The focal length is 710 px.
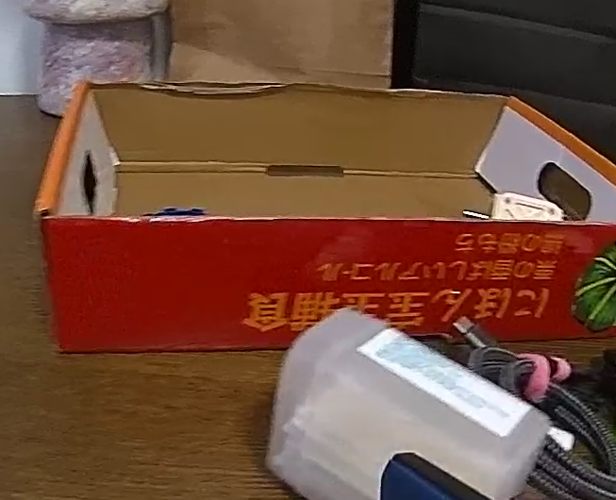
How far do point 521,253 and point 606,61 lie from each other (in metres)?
0.372

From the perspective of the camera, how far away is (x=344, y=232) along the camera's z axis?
1.005 feet

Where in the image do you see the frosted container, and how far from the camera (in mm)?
[398, 430], 211 mm

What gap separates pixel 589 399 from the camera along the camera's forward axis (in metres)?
0.309

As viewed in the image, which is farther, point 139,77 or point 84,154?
point 139,77

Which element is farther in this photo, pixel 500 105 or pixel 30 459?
pixel 500 105

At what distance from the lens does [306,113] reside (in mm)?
523

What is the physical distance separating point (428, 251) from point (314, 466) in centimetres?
12.4

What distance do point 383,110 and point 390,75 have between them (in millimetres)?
137

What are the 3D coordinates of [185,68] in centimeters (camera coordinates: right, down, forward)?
(-11.3, -17.5, 65.4)

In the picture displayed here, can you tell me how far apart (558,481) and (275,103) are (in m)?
0.356

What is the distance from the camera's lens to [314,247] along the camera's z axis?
0.307m

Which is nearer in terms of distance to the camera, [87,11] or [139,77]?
[87,11]

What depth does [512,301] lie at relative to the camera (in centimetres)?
34.9

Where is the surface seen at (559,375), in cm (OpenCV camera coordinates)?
(12.1, 5.6, 31.5)

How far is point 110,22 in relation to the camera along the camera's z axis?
0.586m

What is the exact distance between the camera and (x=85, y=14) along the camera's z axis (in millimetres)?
562

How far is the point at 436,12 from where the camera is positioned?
0.589m
